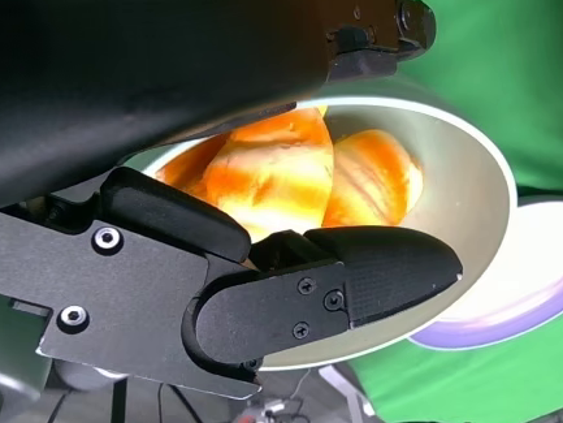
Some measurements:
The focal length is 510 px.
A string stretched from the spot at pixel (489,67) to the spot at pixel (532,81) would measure 3.3 centimetres.
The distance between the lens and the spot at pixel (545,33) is 27.9 centimetres.
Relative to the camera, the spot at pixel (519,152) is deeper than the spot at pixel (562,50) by 5.5 centimetres.
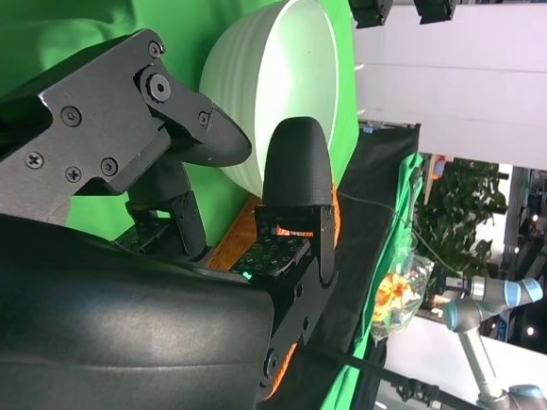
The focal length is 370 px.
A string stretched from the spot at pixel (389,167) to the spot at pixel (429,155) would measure 215.0 centimetres.
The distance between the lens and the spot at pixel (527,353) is 171.3 centimetres.
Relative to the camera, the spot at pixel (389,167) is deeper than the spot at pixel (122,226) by 89.7 centimetres.
